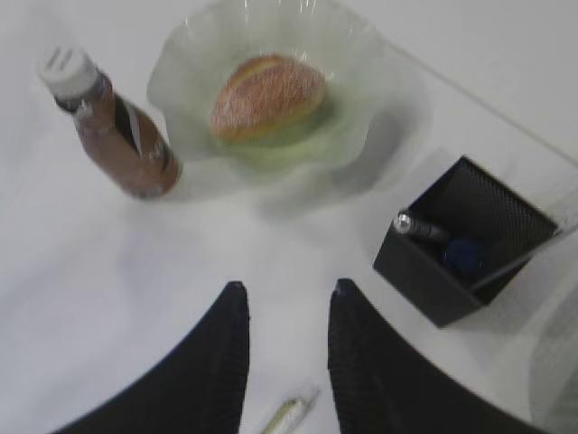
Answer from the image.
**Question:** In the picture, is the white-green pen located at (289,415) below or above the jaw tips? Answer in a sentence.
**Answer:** In the picture, the white-green pen located at (289,415) is below the jaw tips.

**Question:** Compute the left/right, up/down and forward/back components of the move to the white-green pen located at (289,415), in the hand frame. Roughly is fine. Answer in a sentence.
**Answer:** Move 0 centimeters right, 20 centimeters down and 13 centimeters forward.

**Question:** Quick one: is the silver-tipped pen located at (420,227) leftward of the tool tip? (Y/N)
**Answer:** N

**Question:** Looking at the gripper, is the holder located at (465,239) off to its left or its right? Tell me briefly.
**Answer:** Right, as far as I can tell.

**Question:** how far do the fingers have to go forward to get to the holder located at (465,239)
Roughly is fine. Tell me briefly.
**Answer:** 20 centimeters or so.

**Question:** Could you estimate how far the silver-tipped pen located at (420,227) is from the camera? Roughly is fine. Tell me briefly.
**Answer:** 28 centimeters or so.

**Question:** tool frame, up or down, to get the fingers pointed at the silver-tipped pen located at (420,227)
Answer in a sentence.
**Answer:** In gripper coordinates, the vertical direction toward the silver-tipped pen located at (420,227) is down.

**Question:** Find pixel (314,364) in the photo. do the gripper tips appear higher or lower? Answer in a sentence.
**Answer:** In the photo, the gripper tips appear higher than pixel (314,364).

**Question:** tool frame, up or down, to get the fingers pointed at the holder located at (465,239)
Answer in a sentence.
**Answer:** In gripper coordinates, the vertical direction toward the holder located at (465,239) is down.

